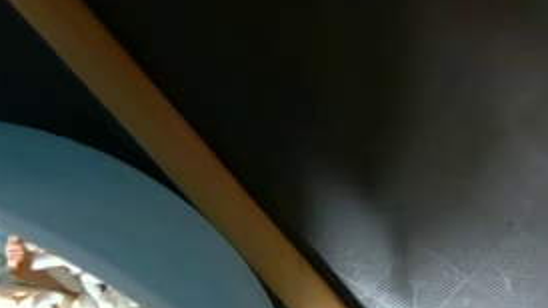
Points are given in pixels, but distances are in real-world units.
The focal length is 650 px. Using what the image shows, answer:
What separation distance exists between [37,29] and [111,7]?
1.1 cm

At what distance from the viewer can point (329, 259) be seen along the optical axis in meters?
0.11

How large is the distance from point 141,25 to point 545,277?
0.08 m

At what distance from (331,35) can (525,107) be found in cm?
3.1

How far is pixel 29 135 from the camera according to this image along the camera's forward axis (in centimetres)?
10.3

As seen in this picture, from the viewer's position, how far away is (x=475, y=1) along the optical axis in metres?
0.09

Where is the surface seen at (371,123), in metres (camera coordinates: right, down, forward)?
(0.015, -0.005, 0.100)

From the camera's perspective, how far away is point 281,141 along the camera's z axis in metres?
0.10

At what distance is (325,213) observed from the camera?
0.10 metres

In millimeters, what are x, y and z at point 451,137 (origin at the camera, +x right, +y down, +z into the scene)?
(27, -3, 99)

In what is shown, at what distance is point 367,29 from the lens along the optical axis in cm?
9.6

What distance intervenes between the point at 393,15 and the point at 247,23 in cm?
2.1

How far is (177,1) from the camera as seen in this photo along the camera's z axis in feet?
0.32

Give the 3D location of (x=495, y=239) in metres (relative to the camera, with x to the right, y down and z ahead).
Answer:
(0.036, 0.014, 0.103)

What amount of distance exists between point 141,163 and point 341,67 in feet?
0.12

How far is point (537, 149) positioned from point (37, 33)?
3.03 inches

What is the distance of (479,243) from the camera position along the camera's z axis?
4.08 inches

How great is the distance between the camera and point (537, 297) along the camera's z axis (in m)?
0.10
